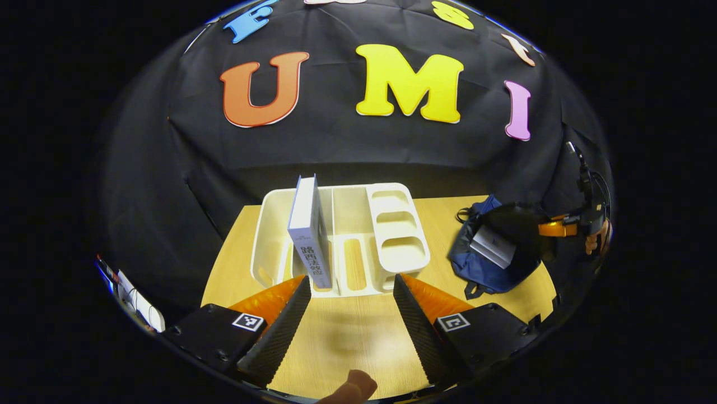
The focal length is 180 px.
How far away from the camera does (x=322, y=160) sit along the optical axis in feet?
1.677

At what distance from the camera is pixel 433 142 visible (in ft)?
1.642

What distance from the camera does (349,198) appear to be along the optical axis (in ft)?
1.380

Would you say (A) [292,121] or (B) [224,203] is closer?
(A) [292,121]

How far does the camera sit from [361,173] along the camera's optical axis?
1.806 ft

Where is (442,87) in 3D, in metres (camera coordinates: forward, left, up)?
(0.378, -0.256, 0.400)

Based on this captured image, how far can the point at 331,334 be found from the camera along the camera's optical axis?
264 millimetres

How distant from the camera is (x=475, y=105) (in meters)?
0.403

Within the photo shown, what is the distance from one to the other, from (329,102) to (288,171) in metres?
0.268

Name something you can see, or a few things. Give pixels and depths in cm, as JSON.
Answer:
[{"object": "blue schoolbag", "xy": [482, 270], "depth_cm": 35.2}, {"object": "grey book", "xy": [493, 247], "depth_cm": 38.3}, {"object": "wooden table", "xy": [347, 336], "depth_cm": 26.2}, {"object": "white bookshelf", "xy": [358, 241], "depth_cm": 47.6}]

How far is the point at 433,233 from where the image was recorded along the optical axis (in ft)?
1.659

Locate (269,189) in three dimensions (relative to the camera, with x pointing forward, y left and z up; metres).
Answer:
(0.572, 0.304, 0.064)

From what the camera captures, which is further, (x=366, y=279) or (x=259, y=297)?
(x=366, y=279)

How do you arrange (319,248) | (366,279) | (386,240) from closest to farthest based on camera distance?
1. (319,248)
2. (386,240)
3. (366,279)

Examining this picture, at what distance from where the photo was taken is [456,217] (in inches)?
22.53

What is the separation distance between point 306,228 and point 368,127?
1.272 feet

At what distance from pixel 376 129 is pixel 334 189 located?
24.3 cm

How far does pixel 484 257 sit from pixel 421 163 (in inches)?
14.96
